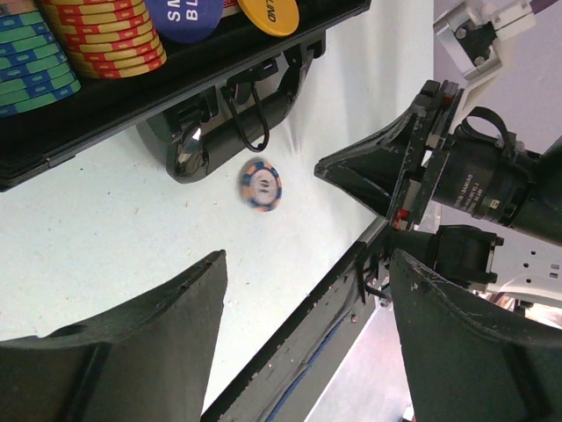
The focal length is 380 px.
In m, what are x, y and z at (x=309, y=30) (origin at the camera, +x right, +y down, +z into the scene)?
(0.020, -0.121, 0.251)

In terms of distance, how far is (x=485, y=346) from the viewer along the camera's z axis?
0.06 metres

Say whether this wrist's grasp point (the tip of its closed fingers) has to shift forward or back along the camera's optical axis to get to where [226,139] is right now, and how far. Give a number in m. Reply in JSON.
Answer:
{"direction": "forward", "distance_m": 0.096}

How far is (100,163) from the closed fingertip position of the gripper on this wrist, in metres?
0.13

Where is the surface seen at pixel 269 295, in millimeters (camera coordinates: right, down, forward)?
(-10, 76, 343)

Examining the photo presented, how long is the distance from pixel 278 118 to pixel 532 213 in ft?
0.62

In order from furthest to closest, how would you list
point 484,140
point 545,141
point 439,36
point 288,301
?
point 545,141, point 288,301, point 484,140, point 439,36

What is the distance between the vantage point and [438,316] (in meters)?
0.09

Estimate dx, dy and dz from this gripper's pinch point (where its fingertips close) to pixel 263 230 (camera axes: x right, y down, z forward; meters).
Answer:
(-0.025, -0.002, 0.175)

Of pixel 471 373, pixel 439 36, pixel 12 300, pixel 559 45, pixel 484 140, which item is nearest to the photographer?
pixel 471 373

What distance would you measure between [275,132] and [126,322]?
253mm

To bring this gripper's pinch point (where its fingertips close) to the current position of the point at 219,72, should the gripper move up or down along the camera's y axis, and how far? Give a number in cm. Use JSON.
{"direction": "up", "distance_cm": 8.9}

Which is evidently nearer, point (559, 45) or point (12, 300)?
point (12, 300)

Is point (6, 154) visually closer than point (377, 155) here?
Yes

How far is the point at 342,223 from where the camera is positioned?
1.446 feet

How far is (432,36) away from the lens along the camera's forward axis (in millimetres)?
614

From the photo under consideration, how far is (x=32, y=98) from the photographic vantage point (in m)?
0.13

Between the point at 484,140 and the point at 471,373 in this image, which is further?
the point at 484,140

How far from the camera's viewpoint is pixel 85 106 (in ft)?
0.51

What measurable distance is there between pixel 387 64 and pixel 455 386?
0.48 metres

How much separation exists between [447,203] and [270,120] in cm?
14.3

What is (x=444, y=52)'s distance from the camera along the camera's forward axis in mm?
676

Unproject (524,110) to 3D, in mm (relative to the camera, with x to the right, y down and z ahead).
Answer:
(428, -177, 626)

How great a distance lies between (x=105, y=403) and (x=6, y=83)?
11.5 centimetres

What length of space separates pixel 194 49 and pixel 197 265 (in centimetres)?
11.9

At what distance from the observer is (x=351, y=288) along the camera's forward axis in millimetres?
477

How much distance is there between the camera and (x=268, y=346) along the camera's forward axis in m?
0.36
